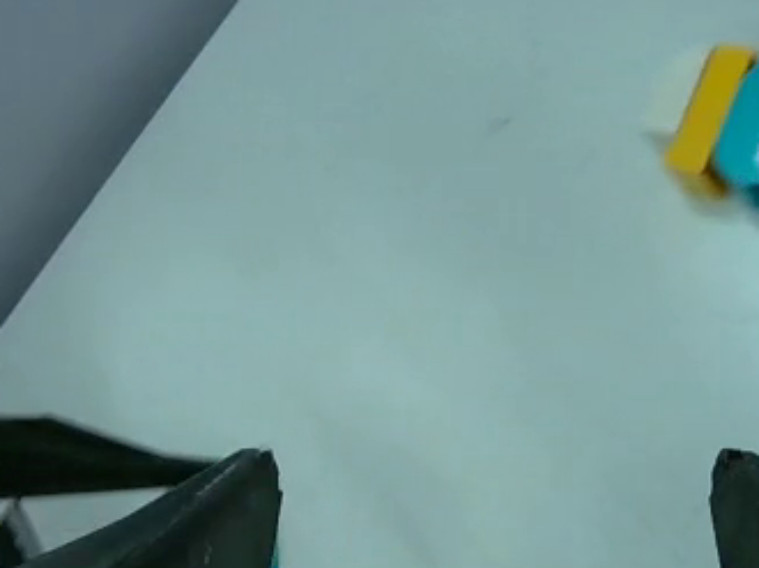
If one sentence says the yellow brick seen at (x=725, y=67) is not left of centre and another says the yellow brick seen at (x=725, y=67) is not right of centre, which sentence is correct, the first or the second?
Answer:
the first
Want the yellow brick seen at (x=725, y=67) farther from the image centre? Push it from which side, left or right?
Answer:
left
